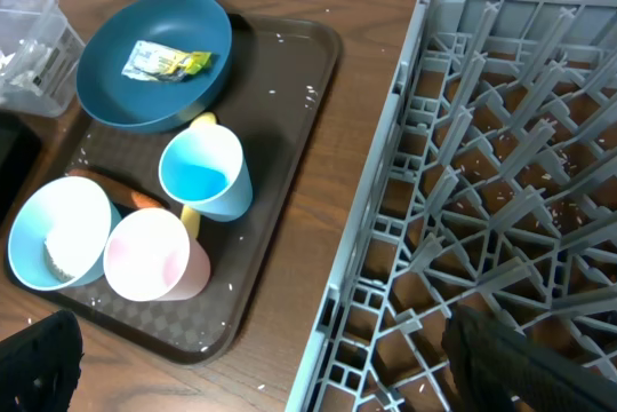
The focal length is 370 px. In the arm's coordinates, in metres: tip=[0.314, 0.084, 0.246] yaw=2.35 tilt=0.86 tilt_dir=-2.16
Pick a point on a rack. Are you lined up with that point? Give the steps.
Rack: at (488, 206)
Where the gripper would land if it went straight down: (313, 355)
Offset right in the picture ≈ 0.155 m
Offset up in the picture ≈ 0.126 m
Picture right, in the arm's axes = (cos(yaw), sin(yaw)) = (cos(2.35), sin(2.35)) = (-0.703, 0.711)
Picture up, in the arm's axes = (-sin(yaw), cos(yaw)) = (-0.711, -0.703)
Move = offset right · picture right + offset up · picture up = 0.155 · (-0.703, 0.711) + 0.126 · (-0.711, -0.703) = (-0.199, 0.022) m
Target = tip + move = (0.314, 0.084) + (-0.199, 0.022) = (0.115, 0.106) m
Length of the move = √((-0.199)² + 0.022²) = 0.200 m
Lined up (within 0.02 m)? 0.200 ≥ 0.02, so no
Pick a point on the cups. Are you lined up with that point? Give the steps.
Cups: at (202, 172)
Where the gripper would land if it went straight down: (313, 355)
Offset right in the picture ≈ -0.104 m
Offset up in the picture ≈ 0.170 m
Picture right, in the arm's axes = (cos(yaw), sin(yaw)) = (cos(2.35), sin(2.35)) = (-0.703, 0.711)
Picture up, in the arm's axes = (-sin(yaw), cos(yaw)) = (-0.711, -0.703)
Move = offset right · picture right + offset up · picture up = -0.104 · (-0.703, 0.711) + 0.170 · (-0.711, -0.703) = (-0.048, -0.193) m
Target = tip + move = (0.314, 0.084) + (-0.048, -0.193) = (0.266, -0.109) m
Length of the move = √((-0.048)² + (-0.193)²) = 0.199 m
Lined up (within 0.02 m)? 0.199 ≥ 0.02, so no
